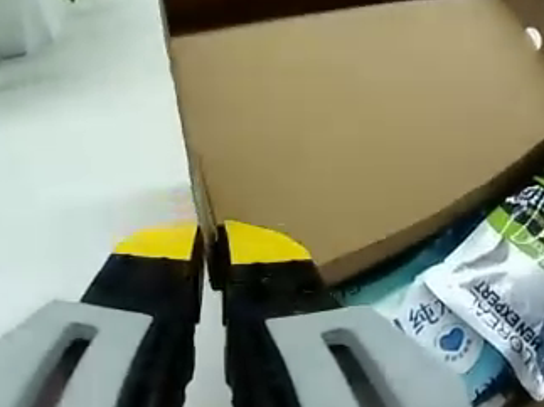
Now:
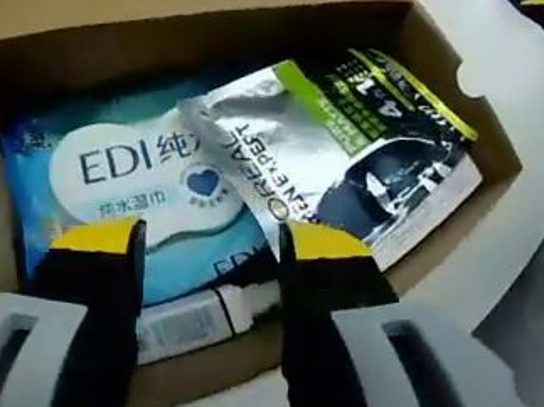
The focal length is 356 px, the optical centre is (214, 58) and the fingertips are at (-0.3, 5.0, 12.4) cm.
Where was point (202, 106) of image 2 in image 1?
[442, 274]
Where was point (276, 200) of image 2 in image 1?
[514, 337]
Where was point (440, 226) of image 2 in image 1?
out of view
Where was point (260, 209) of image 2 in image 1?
[501, 345]
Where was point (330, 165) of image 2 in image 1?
out of view
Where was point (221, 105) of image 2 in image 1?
[458, 269]
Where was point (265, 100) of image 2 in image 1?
[490, 254]
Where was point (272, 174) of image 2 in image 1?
[506, 317]
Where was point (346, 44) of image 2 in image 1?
[531, 173]
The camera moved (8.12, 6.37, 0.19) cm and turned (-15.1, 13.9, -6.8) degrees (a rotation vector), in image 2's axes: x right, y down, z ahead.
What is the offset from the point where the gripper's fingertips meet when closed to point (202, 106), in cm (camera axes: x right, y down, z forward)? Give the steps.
Match in image 1: (442, 274)
Lens distortion: too large to triangulate
Estimated depth ≈ 19.3 cm
Right of the camera = (x - centre x) · depth / focal length = (202 - 214) · 19.3 / 356 = -0.7 cm
Down from the camera = (y - centre y) · depth / focal length = (106 - 58) · 19.3 / 356 = 2.6 cm
From the fingertips = (right, down, depth) - fingertips = (-0.7, 2.6, 19.3) - (-0.3, 5.0, 12.4) = (-0.4, -2.4, 6.9) cm
Between the fingers? no
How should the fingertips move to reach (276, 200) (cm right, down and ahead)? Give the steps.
Match in image 1: (514, 337)
Lens distortion: too large to triangulate
Estimated depth ≈ 15.2 cm
Right of the camera ≈ 2.9 cm
Down from the camera ≈ 6.5 cm
From the fingertips = (right, down, depth) - fingertips = (2.9, 6.5, 15.2) - (-0.3, 5.0, 12.4) = (3.2, 1.5, 2.8) cm
Between the fingers? no
